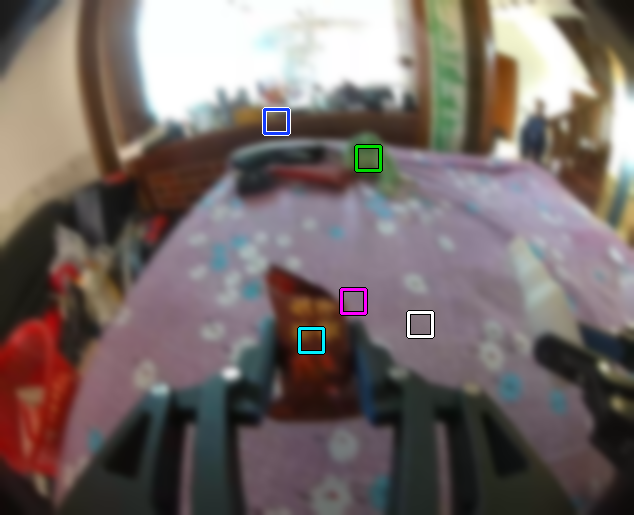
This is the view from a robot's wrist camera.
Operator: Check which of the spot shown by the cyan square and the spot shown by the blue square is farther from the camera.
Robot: the spot shown by the blue square
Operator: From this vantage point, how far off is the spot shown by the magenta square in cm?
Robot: about 19.7 centimeters
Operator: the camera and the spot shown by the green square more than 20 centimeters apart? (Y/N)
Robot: Y
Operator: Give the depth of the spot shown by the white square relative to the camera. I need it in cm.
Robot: about 17.2 centimeters
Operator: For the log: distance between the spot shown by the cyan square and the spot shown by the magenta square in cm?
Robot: about 10.4 centimeters
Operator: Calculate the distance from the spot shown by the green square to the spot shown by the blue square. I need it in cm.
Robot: about 42.1 centimeters
